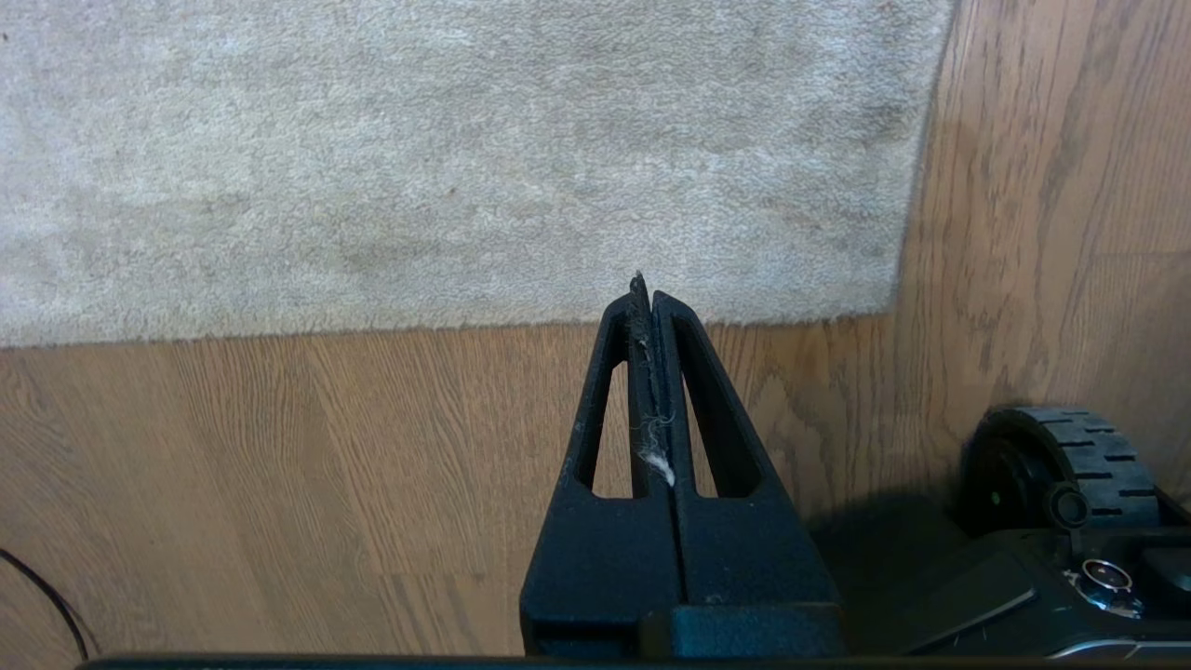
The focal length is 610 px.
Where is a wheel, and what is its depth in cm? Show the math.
Position in the image: (1039, 448)
Edges: (963, 472), (1141, 464)
Apparent size = sqrt((1141 - 963)^2 + (472 - 464)^2) = 178 px
Physical size ≈ 13.6 cm
Depth = focal length * physical size / apparent size = 610 * 13.6 / 178 = 46.6 cm
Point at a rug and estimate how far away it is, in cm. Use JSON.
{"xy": [320, 166], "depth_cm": 44.4}
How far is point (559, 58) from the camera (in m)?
0.408
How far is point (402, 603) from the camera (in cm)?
64.9
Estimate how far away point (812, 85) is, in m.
0.404
